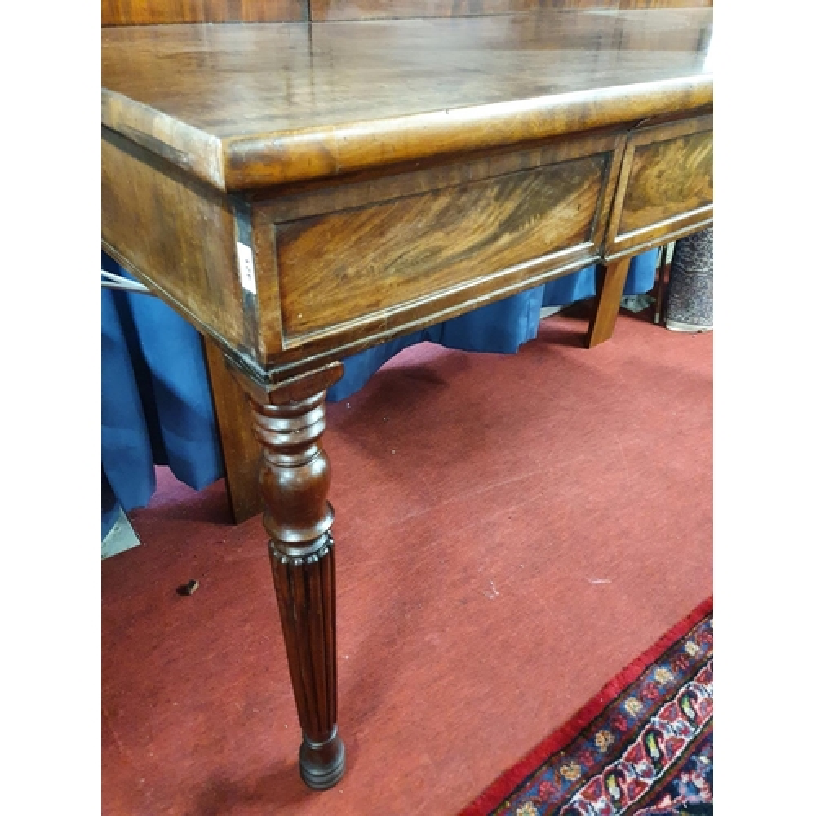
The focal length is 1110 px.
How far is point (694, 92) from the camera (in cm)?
194.3
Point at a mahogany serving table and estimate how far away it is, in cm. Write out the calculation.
Location: (389, 211)
Opposite edges: (226, 354), (709, 8)
Size in the image = √((709 − 226)² + (354 − 8)²) = 594 px
Actual size ≈ 95.3 cm
Depth = focal length × actual size ÷ size in the image = 1110 × 95.3 ÷ 594 = 178.1 cm
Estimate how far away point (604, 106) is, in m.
1.80
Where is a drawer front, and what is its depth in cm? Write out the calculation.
Location: (438, 240)
Opposite edges: (281, 289), (607, 185)
Size in the image = √((607 − 281)² + (289 − 185)²) = 342 px
Actual size ≈ 54.6 cm
Depth = focal length × actual size ÷ size in the image = 1110 × 54.6 ÷ 342 = 177.2 cm
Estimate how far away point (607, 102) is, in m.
1.81
